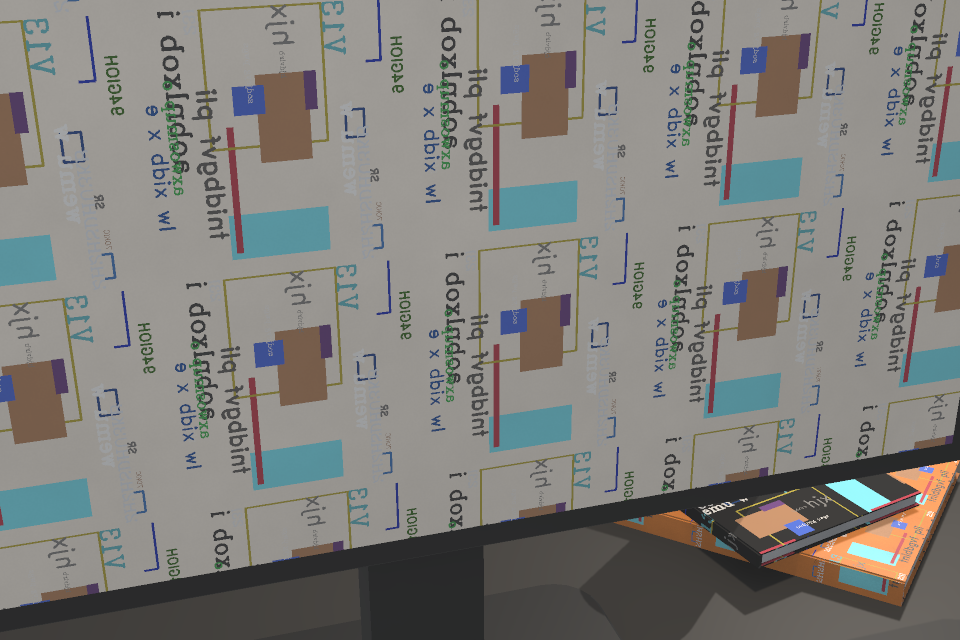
If I'm looking through this camera, how far away is the point at column 900, row 457?
[A] 39.8in
[B] 25.3in
-> B
If I'm looking through this camera, how far away is the point at column 626, row 177?
[A] 21.1in
[B] 9.0in
[C] 13.8in
[D] 32.4in
-> A
If I'm looking through this camera, how far away is the point at column 667, row 200?
[A] 21.5in
[B] 34.7in
-> A
